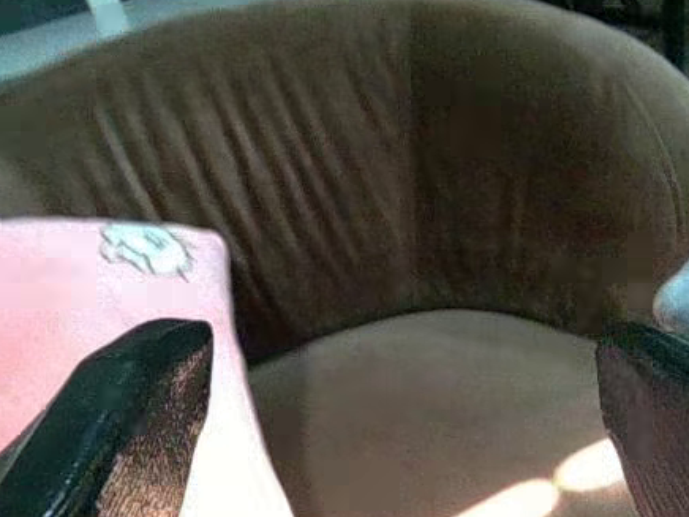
- Guess how far point (182, 152) is from the lens. (in inches) Reply in plain English.
- The z-distance from the camera to point (182, 152) is 27.3 in.
- Guess how far the pink pillow at (33, 378) is from the lens. (in inches) Reply in plain English.
- The z-distance from the camera to the pink pillow at (33, 378) is 16.9 in.
- Guess how far point (323, 193) is from the lens. (in inches) Reply in plain English.
- The z-distance from the camera to point (323, 193) is 28.1 in.
- Guess how far point (215, 236) is from the lens. (in inches) Reply in plain English.
- The z-distance from the camera to point (215, 236) is 25.6 in.
- Guess how far point (541, 253) is from the lens. (in inches) Reply in plain English.
- The z-distance from the camera to point (541, 253) is 25.8 in.
- Guess how far point (199, 282) is from the lens. (in inches) Reply in plain English.
- The z-distance from the camera to point (199, 282) is 21.8 in.
- How far back from point (628, 339) is point (400, 29) along the optical axis in inches? Reply in plain English.
- Along the optical axis, point (400, 29) is offset behind point (628, 339) by 24.3 in.
